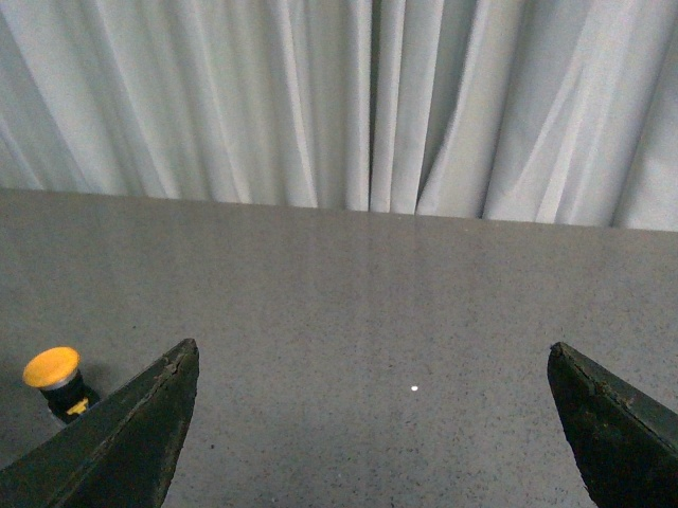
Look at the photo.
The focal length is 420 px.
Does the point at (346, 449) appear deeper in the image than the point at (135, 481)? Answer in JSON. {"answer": true}
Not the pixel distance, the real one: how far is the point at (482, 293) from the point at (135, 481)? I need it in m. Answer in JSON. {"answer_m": 0.465}
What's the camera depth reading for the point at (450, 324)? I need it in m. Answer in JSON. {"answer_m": 0.450}
